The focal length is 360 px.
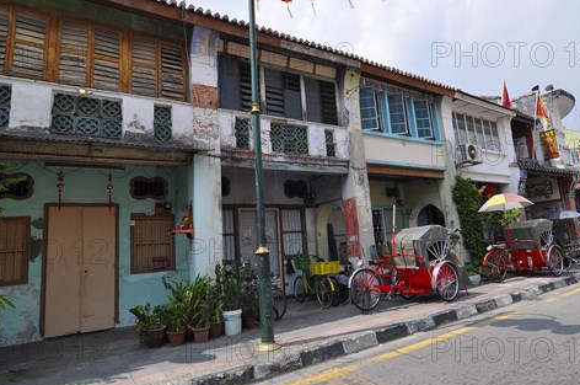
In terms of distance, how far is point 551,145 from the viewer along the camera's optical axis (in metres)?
16.5

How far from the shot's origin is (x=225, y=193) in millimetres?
9967

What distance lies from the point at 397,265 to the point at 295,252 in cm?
324

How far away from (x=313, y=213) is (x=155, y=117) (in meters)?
5.62

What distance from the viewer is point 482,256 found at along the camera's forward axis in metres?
11.8

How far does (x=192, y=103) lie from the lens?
772 cm

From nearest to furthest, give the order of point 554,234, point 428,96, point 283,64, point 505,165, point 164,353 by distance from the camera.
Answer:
point 164,353
point 283,64
point 428,96
point 505,165
point 554,234

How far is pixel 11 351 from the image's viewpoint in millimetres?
6637

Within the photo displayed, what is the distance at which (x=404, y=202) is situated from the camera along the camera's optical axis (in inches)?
524

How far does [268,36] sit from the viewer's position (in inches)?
341

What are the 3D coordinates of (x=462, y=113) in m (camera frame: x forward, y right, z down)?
(14.12, 6.89, -3.14)

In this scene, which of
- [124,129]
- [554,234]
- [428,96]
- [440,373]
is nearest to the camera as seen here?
[440,373]

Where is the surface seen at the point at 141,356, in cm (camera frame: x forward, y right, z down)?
(588, -232, 257)

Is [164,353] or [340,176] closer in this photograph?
[164,353]

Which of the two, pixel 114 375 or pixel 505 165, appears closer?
pixel 114 375

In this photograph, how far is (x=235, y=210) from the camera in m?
10.2

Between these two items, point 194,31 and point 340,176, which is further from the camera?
point 340,176

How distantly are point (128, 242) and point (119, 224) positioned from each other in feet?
1.47

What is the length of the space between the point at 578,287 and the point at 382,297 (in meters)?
5.38

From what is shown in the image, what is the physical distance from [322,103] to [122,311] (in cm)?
708

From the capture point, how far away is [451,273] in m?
8.59

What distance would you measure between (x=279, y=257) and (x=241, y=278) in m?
3.06

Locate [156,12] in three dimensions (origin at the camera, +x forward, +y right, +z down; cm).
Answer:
(740, -268, -363)
